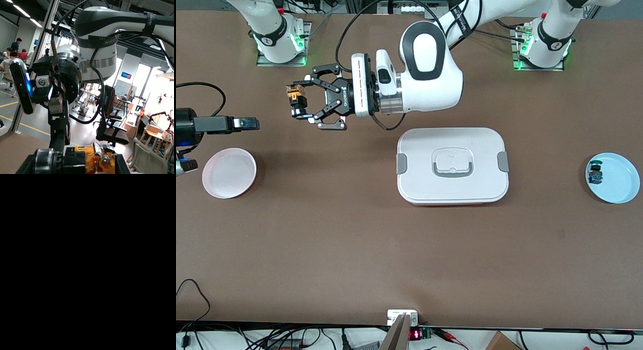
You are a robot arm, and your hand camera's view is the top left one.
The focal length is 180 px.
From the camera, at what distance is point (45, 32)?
1102 millimetres

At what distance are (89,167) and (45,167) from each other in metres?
0.034

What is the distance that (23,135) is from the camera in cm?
116.6

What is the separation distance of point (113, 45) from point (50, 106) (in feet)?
0.616

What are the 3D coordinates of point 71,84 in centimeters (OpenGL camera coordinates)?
(-3.3, 0.5, -38.0)

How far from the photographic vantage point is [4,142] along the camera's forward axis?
3.282ft

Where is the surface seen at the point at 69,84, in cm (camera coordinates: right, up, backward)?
(-3.8, 0.4, -38.1)

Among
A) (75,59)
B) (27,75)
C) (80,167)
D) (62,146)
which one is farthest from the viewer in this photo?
(75,59)

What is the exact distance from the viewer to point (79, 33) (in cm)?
37.7

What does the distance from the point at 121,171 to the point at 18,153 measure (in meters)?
0.959

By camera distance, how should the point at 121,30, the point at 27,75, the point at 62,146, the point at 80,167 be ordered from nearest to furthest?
the point at 80,167, the point at 27,75, the point at 62,146, the point at 121,30

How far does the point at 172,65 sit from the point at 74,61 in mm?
216

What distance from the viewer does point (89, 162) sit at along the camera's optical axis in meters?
0.134

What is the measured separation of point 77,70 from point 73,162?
0.271 m

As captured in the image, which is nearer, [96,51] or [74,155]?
[74,155]

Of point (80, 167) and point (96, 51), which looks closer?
point (80, 167)

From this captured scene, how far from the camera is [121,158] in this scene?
0.143 m

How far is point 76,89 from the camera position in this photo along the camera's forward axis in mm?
385

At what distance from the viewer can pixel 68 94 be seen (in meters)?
0.391

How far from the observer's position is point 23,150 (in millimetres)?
988

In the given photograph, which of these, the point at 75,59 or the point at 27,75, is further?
the point at 75,59

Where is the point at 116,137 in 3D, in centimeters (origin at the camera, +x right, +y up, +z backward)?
(50.0, -87.2, -301.7)

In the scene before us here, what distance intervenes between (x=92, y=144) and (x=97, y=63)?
0.262m
